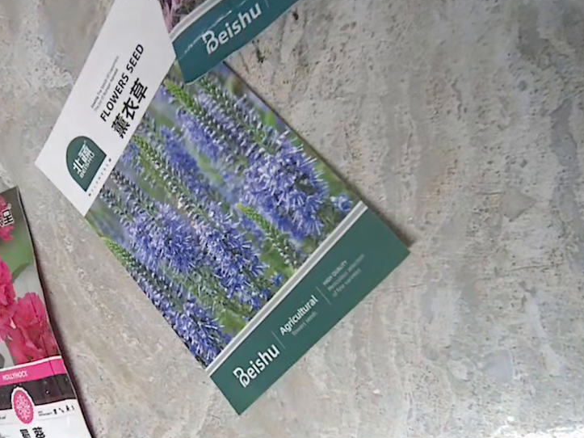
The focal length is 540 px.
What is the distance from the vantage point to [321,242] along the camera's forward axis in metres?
0.241

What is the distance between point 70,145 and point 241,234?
108mm

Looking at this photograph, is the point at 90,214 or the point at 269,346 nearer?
the point at 269,346

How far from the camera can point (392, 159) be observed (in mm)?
228

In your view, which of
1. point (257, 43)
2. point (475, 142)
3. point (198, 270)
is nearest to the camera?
point (475, 142)

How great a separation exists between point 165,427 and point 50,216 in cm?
13.2

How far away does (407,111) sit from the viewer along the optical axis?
0.224 metres

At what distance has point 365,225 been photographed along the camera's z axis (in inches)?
9.15

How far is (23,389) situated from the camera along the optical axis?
329 mm

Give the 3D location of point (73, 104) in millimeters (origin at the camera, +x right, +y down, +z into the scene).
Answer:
(-115, -57, 273)

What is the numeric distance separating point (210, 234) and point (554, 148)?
134mm

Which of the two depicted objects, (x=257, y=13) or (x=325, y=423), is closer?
(x=257, y=13)

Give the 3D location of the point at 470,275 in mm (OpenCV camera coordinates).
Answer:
(62, 20, 225)

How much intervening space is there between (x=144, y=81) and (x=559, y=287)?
184 mm

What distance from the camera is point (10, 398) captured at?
336 mm

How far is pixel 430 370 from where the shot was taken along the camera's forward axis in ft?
0.772

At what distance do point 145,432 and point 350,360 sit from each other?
0.131 metres

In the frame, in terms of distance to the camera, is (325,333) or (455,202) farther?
(325,333)

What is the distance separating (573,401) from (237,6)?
18.6cm

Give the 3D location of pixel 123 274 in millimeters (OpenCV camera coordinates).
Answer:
(-92, 28, 285)

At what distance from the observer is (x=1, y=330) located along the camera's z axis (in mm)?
328

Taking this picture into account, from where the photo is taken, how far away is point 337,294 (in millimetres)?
240

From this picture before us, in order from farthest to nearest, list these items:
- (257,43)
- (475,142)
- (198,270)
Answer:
(198,270), (257,43), (475,142)
